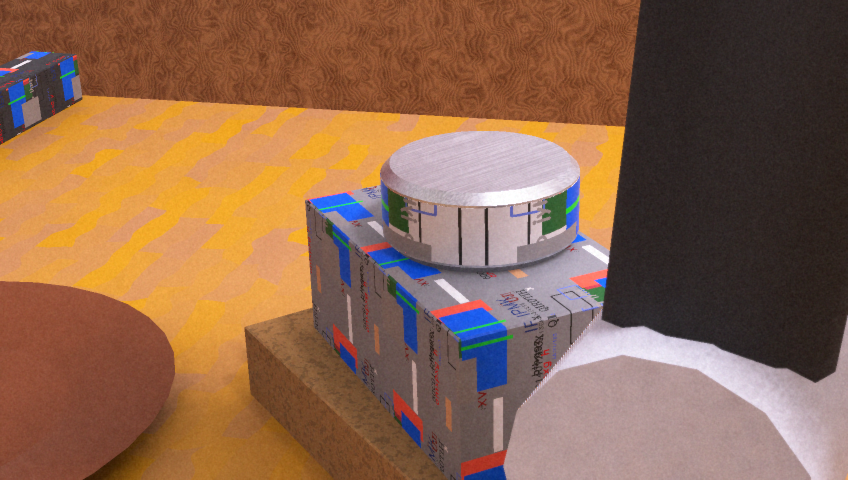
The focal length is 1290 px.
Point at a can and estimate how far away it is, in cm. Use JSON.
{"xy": [480, 201], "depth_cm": 51.0}
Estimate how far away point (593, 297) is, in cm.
50.1
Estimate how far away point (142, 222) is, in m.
0.87
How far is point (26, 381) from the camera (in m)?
0.67
